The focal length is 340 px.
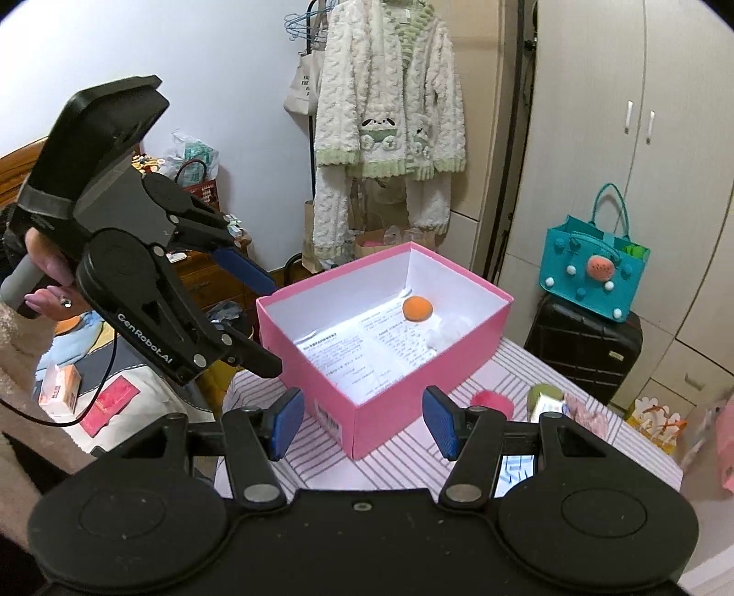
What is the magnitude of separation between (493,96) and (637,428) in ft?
4.095

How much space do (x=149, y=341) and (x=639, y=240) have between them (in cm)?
112.5

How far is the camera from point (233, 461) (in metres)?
0.071

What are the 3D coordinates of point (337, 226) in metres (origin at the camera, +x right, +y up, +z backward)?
(-0.080, 0.296, -1.080)

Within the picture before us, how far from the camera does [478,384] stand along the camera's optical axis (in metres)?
0.451

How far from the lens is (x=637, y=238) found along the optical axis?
0.744 meters

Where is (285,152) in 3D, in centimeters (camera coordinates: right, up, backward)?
(-34.9, 75.1, -139.3)

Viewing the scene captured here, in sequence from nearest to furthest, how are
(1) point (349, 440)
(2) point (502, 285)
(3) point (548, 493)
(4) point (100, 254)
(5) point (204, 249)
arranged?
(3) point (548, 493) → (4) point (100, 254) → (5) point (204, 249) → (1) point (349, 440) → (2) point (502, 285)

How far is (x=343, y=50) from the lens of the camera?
28.56 inches

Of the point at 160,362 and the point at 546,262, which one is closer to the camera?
the point at 160,362

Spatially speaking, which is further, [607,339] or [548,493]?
[607,339]

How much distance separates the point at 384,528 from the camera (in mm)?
51

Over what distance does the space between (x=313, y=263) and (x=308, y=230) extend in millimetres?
167

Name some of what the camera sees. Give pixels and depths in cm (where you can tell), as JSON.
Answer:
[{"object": "orange ball", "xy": [418, 308], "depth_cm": 53.7}, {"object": "red pompom", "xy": [493, 402]}, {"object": "fluffy white coat", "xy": [390, 106], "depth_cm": 86.0}, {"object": "pink box", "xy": [381, 413], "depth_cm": 32.4}, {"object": "teal felt bag", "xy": [592, 271], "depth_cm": 72.5}]

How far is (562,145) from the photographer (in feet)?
2.592

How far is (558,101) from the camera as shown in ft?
2.383

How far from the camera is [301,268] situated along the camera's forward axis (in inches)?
69.64

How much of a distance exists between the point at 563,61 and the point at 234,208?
138.7 centimetres
